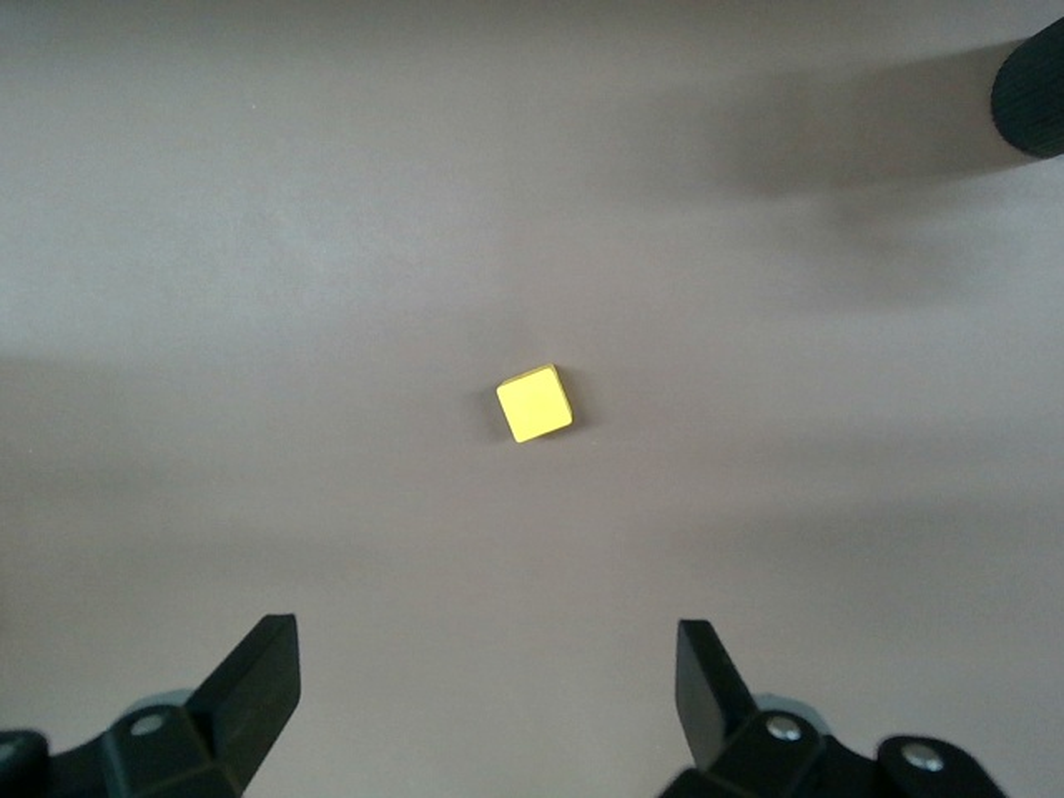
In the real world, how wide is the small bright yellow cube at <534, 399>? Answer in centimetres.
5.1
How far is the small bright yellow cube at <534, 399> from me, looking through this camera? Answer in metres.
0.529
